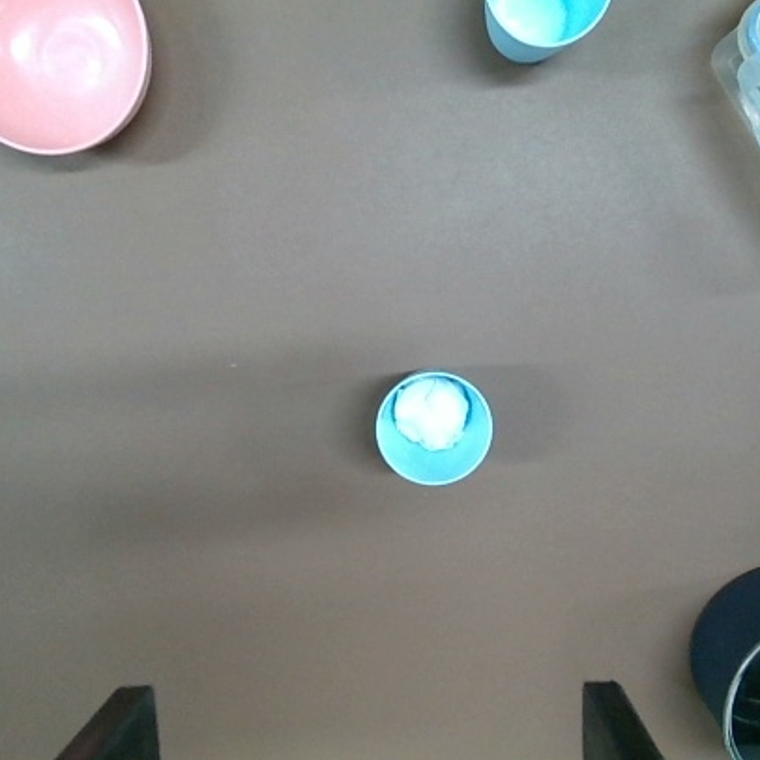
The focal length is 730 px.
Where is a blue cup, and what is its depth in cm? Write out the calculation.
Location: (538, 15)
Edge pixels: (487, 20), (599, 20)
Apparent span = 599 - 487 = 112 px
Actual span ~ 7.1 cm
Distance = focal length * actual span / apparent span = 730 * 7.1 / 112 = 46.3 cm
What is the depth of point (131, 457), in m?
0.564
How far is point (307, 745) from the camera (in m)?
0.630
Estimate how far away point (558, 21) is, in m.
0.486
